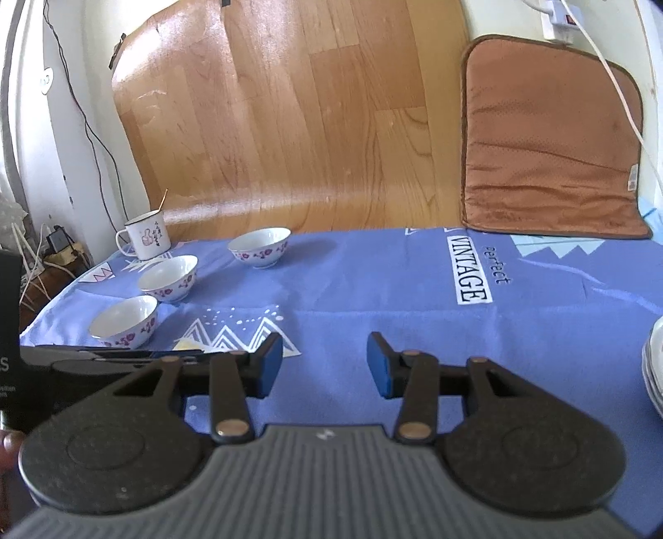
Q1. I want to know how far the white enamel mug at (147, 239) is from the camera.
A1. 57.1 cm.

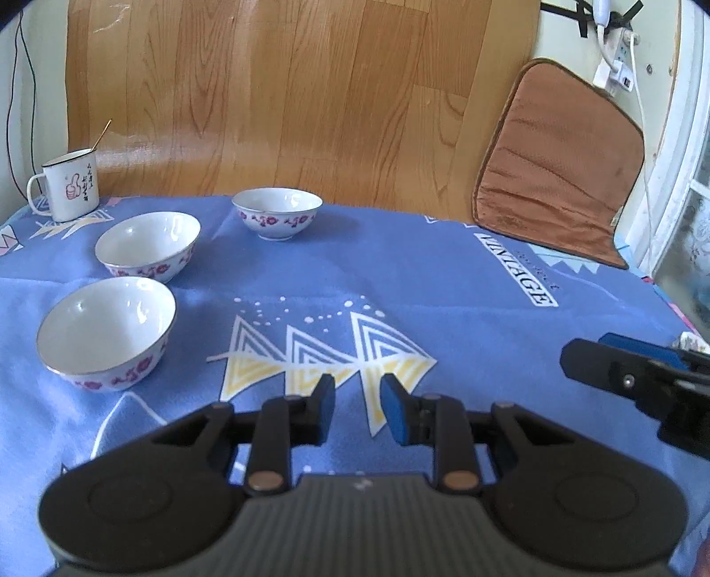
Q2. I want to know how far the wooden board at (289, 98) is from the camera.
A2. 40.4 cm.

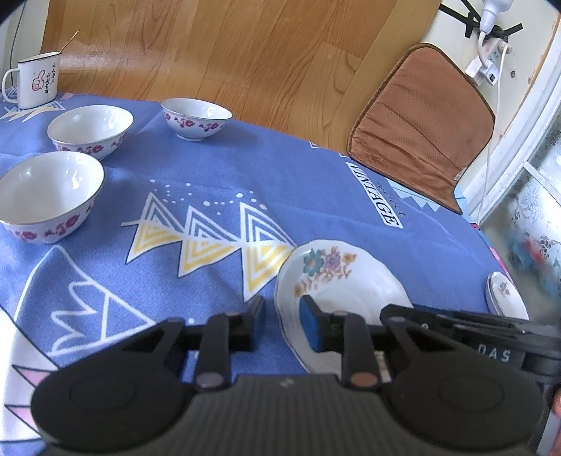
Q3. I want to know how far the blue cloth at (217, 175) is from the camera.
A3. 25.7 cm.

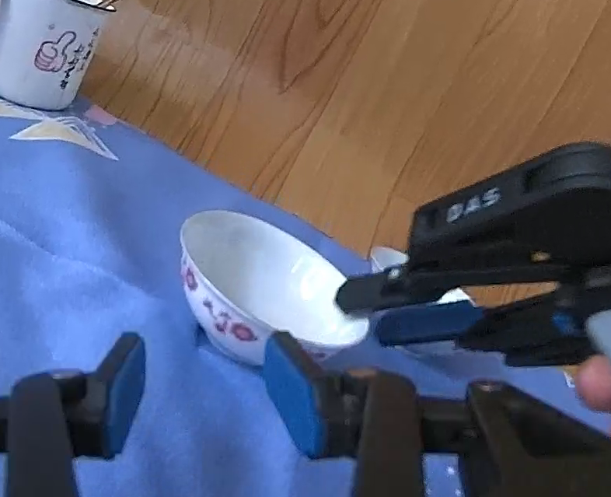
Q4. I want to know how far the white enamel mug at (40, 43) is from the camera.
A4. 35.5 cm.

